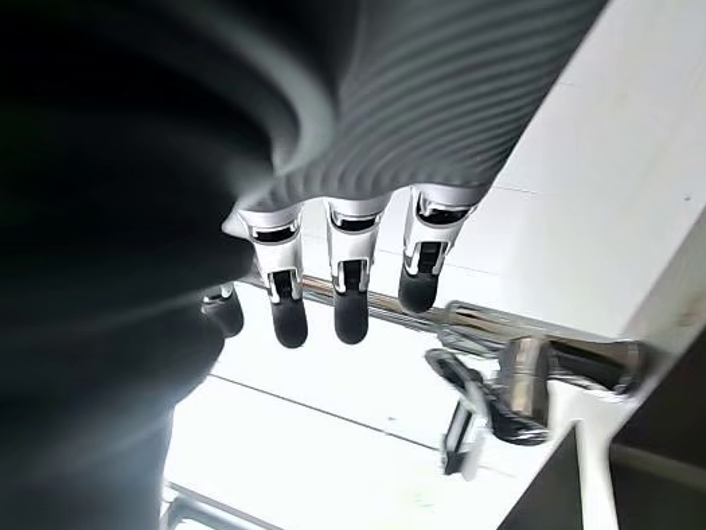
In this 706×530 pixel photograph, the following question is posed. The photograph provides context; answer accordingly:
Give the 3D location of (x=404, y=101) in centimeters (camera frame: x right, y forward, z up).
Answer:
(0.9, 8.1, 2.9)

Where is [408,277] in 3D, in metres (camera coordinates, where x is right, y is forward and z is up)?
(0.025, 0.196, -0.006)

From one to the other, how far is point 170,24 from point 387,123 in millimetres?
46

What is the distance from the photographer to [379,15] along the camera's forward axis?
0.065 metres

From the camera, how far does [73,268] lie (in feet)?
0.160

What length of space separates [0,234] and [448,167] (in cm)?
8.5

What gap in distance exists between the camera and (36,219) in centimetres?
4.6

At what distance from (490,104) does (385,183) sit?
2.8 centimetres

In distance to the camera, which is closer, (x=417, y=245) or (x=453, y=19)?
(x=453, y=19)

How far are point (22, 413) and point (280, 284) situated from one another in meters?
0.131

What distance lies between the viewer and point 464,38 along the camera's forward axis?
0.232 ft

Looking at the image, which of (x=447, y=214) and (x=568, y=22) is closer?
(x=568, y=22)

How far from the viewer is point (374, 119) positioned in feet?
0.276

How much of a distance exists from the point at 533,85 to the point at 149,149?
2.61 inches

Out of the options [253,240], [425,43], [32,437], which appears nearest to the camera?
[32,437]

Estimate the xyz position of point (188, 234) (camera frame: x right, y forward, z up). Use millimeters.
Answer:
(-24, 60, 4)

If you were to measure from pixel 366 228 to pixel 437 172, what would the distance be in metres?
0.060

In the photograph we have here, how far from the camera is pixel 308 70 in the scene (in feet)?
0.218

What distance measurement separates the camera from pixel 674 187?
0.450 metres

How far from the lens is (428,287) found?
19.6cm

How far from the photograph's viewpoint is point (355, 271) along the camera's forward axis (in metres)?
0.184

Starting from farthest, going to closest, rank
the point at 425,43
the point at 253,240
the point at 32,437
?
the point at 253,240, the point at 425,43, the point at 32,437
